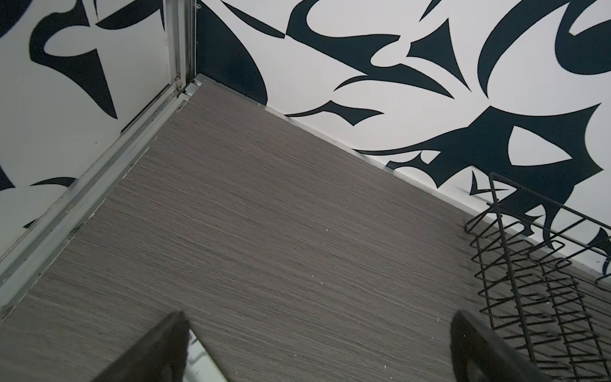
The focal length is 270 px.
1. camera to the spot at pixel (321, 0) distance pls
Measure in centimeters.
36 centimeters from the camera.
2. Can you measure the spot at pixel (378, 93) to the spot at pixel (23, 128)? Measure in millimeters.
The distance is about 445 millimeters.
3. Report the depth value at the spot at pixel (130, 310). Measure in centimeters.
Around 30 centimeters.
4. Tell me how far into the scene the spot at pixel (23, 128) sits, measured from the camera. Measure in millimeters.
Roughly 282 millimeters from the viewpoint.
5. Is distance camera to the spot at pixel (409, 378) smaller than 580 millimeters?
yes
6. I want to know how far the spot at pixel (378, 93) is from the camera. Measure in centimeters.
44 centimeters.
